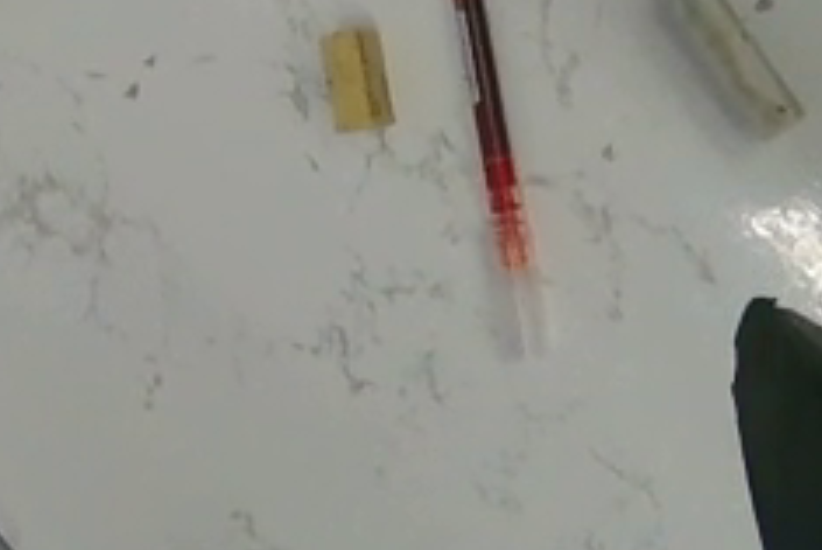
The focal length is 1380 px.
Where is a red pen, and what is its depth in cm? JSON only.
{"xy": [508, 208], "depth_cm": 43.6}
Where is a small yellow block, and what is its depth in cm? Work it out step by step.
Position in the image: (351, 50)
Edges: (348, 29), (366, 132)
Size in the image = sqrt((366 - 348)**2 + (132 - 29)**2) = 105 px
Real size ~ 3.4 cm
Distance from the camera = focal length * real size / size in the image = 1380 * 3.4 / 105 = 44.7 cm
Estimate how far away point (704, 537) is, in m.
0.426
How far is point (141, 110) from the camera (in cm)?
49.7
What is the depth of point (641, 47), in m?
0.422
